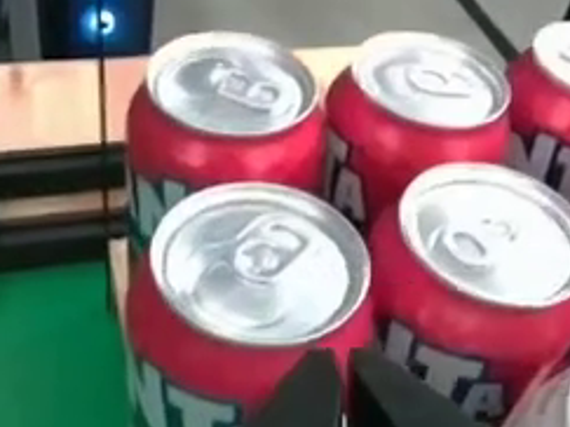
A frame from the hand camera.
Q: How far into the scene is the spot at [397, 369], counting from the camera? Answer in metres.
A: 0.096
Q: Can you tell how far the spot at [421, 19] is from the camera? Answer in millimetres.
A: 2430
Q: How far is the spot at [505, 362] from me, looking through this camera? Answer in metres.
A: 0.192
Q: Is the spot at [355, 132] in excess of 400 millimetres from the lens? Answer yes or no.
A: No.
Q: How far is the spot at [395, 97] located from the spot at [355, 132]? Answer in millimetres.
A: 17
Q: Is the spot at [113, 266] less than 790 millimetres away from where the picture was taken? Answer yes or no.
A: Yes.
